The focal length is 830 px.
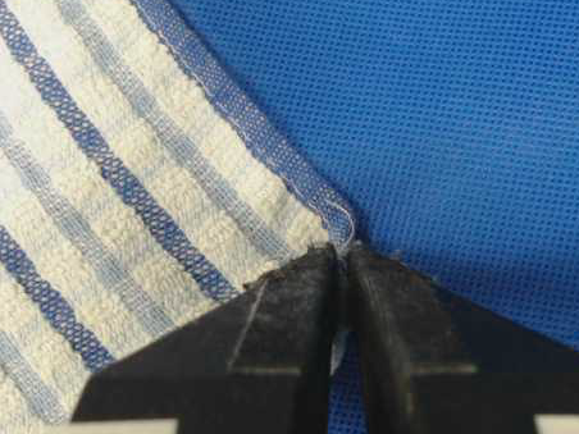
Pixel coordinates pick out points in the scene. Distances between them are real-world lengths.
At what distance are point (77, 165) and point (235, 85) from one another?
0.03 m

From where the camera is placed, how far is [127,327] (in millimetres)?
163

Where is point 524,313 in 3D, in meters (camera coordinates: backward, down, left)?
(-0.147, 0.017, -0.042)

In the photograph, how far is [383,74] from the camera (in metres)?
0.16

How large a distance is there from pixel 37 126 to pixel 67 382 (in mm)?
50

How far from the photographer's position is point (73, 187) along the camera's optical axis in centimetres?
15.9

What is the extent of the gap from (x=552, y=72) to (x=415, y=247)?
0.135 feet

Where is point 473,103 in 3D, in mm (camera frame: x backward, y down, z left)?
(-153, -21, -34)

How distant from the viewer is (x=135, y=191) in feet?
0.52

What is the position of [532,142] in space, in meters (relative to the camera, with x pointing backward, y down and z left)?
(-0.150, -0.014, -0.044)

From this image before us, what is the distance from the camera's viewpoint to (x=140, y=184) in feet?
0.52

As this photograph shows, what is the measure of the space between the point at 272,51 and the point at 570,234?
6.5cm

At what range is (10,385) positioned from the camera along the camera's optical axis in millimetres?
155

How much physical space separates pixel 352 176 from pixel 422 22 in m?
0.03

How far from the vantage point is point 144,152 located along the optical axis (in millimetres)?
159

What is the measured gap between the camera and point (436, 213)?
15.1 cm

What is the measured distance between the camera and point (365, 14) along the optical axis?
0.520 ft

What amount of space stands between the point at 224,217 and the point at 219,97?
0.02 meters
